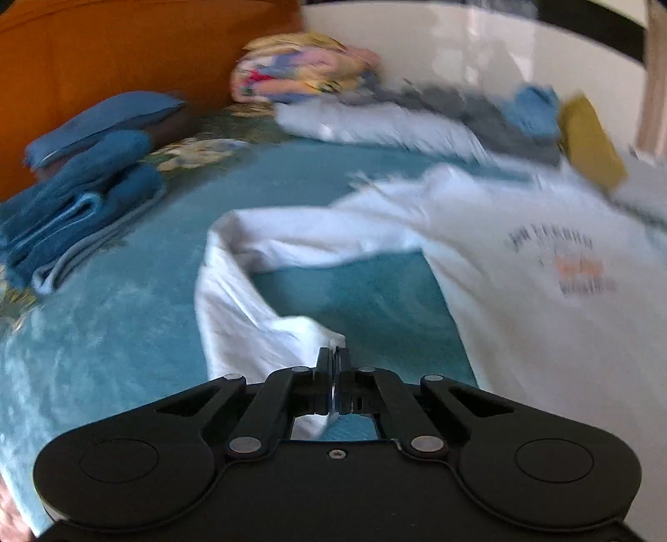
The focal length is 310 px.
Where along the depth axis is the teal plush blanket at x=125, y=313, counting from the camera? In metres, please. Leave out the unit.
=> 0.215
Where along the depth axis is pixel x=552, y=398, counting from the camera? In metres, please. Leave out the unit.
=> 0.142
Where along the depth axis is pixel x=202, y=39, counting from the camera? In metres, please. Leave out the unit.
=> 0.789
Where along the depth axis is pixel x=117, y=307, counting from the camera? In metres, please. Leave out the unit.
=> 0.221
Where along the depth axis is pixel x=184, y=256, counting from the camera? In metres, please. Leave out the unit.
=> 0.281
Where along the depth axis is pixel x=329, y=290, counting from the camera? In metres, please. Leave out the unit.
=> 0.238
